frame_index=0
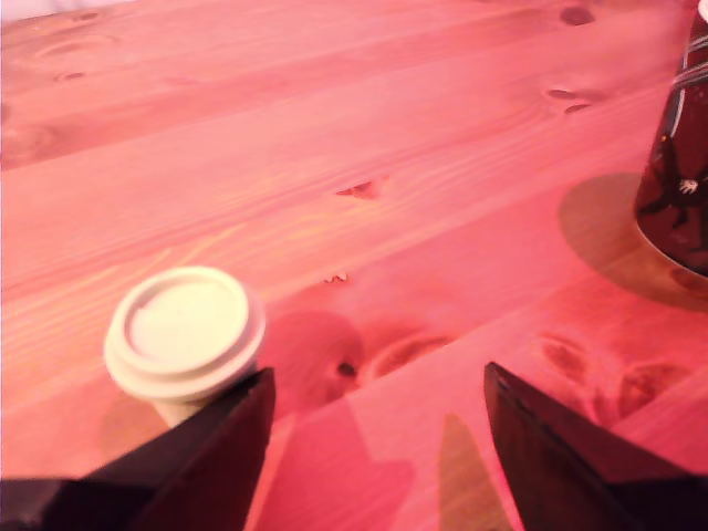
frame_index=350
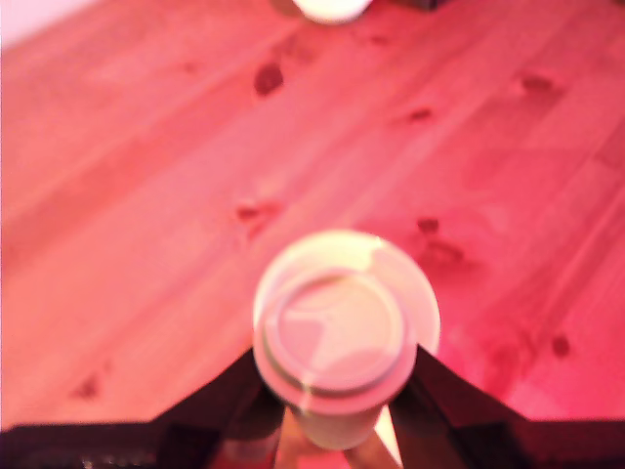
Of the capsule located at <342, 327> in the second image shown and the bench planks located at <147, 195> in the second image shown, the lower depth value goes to the capsule.
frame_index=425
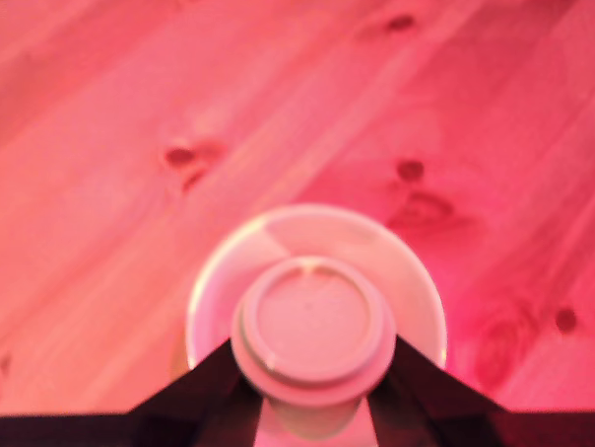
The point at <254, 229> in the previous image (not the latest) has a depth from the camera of 0.310 metres.
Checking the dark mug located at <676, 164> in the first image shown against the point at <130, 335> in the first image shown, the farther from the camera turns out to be the dark mug located at <676, 164> in the first image shown.
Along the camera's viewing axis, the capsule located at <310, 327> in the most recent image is 0.093 metres out.
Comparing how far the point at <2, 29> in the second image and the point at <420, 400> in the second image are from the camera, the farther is the point at <2, 29> in the second image.
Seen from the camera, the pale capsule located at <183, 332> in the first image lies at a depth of 0.114 metres.
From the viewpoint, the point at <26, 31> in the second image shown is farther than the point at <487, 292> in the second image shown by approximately 0.140 metres.
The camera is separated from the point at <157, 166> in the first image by 0.237 metres.
